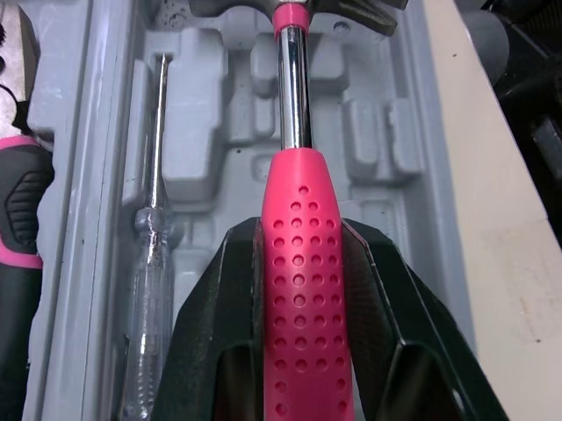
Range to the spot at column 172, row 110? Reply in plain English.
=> 0.119 metres, roughly.
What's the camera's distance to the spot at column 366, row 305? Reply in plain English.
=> It's roughly 0.067 metres from the lens.
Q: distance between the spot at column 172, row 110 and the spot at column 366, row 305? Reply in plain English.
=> Approximately 0.092 metres.
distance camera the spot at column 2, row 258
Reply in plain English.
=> Depth: 0.099 metres.
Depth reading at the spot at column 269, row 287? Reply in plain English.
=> 0.083 metres, roughly.
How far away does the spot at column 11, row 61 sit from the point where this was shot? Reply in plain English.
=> About 0.114 metres from the camera.
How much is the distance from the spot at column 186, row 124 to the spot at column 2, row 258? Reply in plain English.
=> Around 0.068 metres, point to point.
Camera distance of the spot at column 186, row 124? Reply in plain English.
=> Depth: 0.117 metres.
